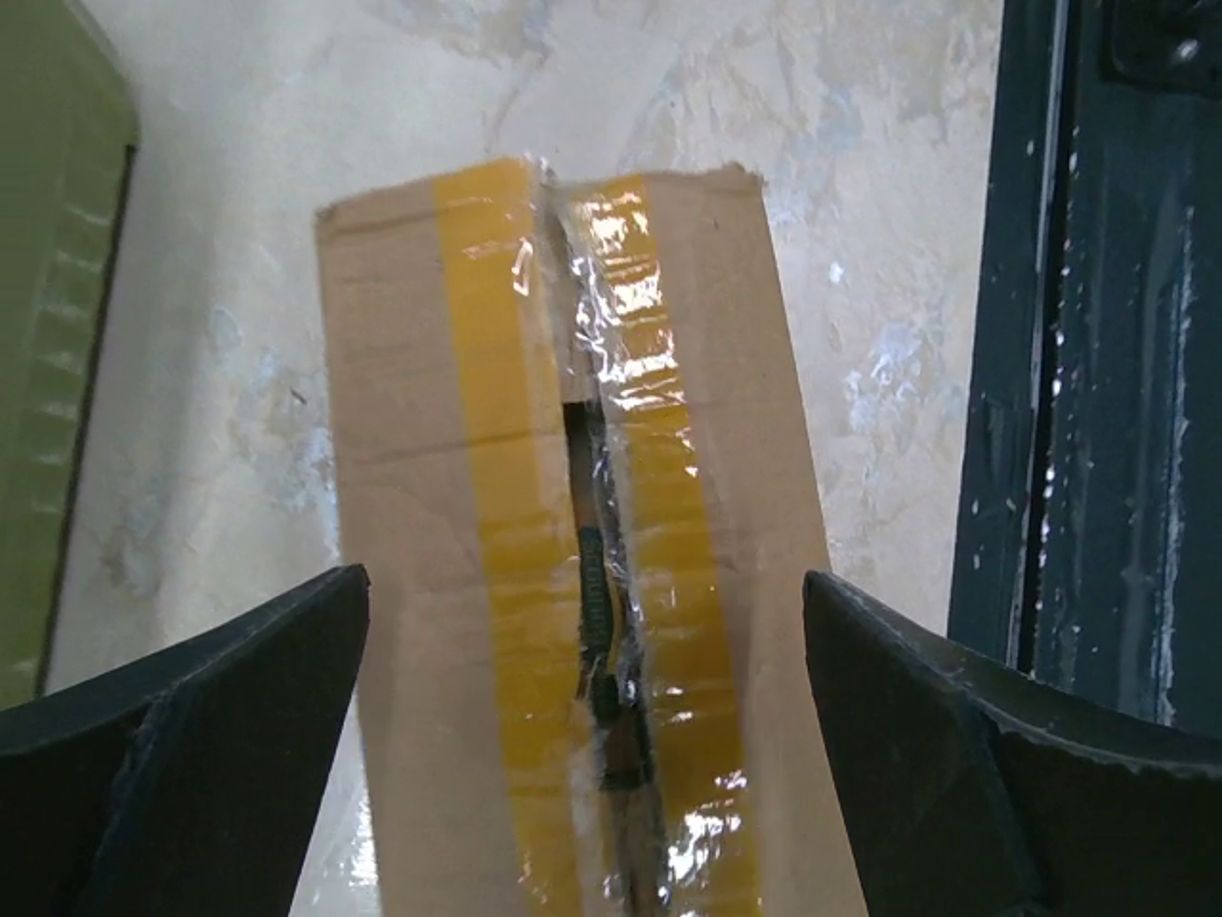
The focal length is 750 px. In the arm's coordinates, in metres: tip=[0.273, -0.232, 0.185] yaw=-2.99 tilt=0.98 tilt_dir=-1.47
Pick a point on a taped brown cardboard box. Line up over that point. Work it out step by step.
Taped brown cardboard box: pixel (455, 377)
Going straight down, the gripper lands at: (579, 584)
Offset right in the image ≈ -0.029 m
Offset up in the image ≈ 0.048 m
Image right, in the arm's axes = (cos(yaw), sin(yaw)) = (cos(-2.99), sin(-2.99)) = (-0.989, -0.151)
Image up, in the arm's axes = (-sin(yaw), cos(yaw)) = (0.151, -0.989)
Move = offset right · image right + offset up · image up = -0.029 · (-0.989, -0.151) + 0.048 · (0.151, -0.989) = (0.036, -0.043) m
Goal = tip + move = (0.273, -0.232) + (0.036, -0.043) = (0.309, -0.275) m
Length of the move = √(0.036² + (-0.043)²) = 0.056 m
Lined up before the move (within 0.02 m)? 0.056 ≥ 0.02, so no
